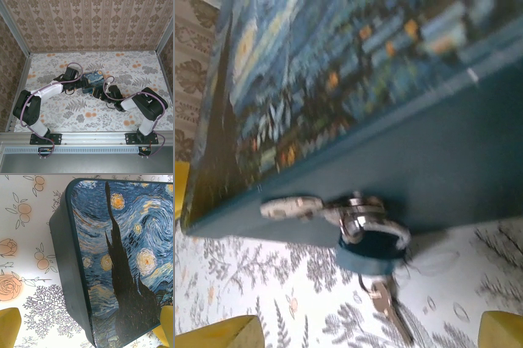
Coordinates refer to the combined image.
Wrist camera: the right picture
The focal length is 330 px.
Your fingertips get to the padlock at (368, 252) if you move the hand 0.1 centimeters to the left, 0.9 centimeters up and 2.5 centimeters forward.
